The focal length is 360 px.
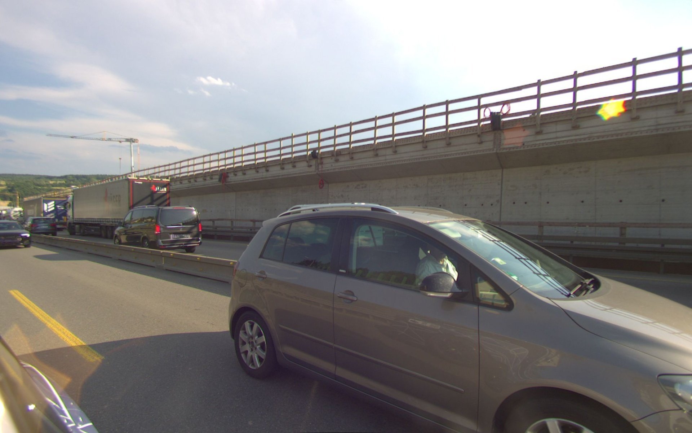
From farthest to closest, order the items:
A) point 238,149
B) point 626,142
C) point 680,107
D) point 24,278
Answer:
point 238,149
point 626,142
point 680,107
point 24,278

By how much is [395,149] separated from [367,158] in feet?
5.65

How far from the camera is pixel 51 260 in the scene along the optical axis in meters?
13.6

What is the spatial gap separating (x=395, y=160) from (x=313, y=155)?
17.8 ft

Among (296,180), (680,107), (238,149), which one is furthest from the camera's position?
(238,149)

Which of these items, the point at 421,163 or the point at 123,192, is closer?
the point at 421,163

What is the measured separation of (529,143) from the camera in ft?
43.8

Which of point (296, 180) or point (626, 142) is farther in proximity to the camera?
point (296, 180)

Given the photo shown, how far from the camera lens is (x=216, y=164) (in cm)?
2769

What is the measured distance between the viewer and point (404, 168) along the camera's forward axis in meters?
17.2

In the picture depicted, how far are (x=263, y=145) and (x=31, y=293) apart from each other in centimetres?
1761

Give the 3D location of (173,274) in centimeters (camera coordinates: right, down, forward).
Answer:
(-451, 154, 969)

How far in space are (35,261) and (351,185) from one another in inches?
560

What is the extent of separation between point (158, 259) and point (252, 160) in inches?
585

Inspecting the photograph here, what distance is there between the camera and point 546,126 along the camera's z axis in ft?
42.6

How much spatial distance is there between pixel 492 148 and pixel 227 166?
19.3m

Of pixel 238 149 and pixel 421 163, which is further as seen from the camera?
pixel 238 149

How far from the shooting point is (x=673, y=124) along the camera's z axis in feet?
35.1

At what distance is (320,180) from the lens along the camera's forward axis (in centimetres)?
2112

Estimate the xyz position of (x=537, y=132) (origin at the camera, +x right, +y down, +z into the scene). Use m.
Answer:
(7.15, -2.92, 13.05)

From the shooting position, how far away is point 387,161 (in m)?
17.5

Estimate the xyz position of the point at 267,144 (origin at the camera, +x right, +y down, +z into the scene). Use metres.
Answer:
(-4.82, -4.50, 23.63)

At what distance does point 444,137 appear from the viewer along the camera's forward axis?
15.3 m
